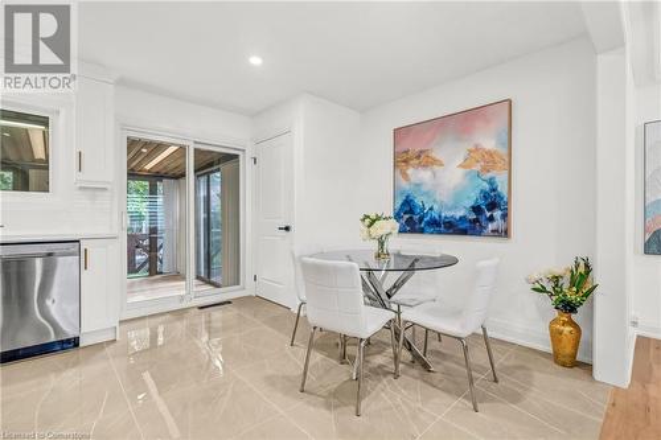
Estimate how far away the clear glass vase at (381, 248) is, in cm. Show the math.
Endpoints: (382, 235), (382, 259)
Real size ≈ 21.0 cm
Size in pixels = 259 − 235 = 24 px
Focal length ≈ 300 px
Distance from the camera = focal length × real size / size in pixels = 300 × 21.0 / 24 = 262.5 cm
